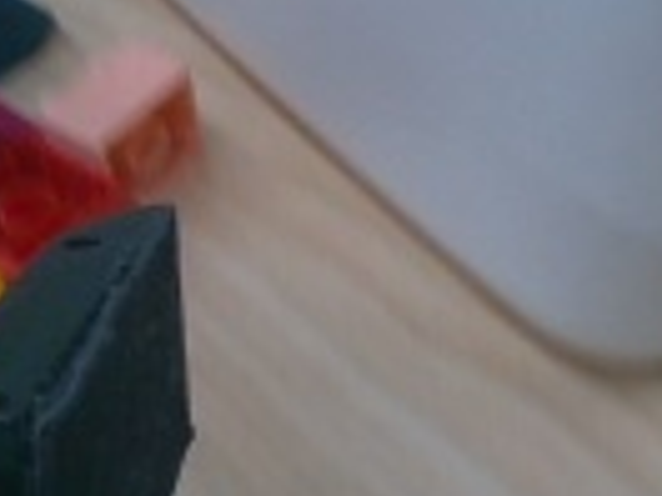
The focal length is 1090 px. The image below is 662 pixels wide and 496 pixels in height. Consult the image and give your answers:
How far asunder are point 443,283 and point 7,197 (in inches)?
3.95

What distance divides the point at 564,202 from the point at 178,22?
6.20 inches

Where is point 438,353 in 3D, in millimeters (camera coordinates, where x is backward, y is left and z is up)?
(-242, -24, -23)

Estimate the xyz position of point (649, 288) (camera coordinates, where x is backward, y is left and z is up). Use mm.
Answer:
(-208, -62, -8)

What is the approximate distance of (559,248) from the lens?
21.2 centimetres

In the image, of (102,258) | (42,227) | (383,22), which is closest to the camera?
(102,258)

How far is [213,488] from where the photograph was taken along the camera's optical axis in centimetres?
22.5

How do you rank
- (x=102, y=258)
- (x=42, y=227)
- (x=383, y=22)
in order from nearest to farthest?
(x=102, y=258)
(x=383, y=22)
(x=42, y=227)

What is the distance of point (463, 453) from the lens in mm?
227

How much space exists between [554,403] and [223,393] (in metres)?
0.071

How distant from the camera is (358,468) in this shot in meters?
0.226

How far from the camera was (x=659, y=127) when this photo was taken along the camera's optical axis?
0.569ft

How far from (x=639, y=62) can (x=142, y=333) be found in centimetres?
10.5

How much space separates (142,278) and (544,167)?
0.124 meters

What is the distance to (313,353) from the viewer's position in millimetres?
244

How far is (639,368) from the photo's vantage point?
237 millimetres

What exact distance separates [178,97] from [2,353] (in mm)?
192

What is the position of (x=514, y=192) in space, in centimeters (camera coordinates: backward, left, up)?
(-21.2, -3.6, 1.1)

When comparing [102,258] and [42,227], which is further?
[42,227]

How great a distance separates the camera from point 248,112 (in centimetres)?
29.3

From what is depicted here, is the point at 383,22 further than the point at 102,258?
Yes

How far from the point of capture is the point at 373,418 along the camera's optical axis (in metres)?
0.233
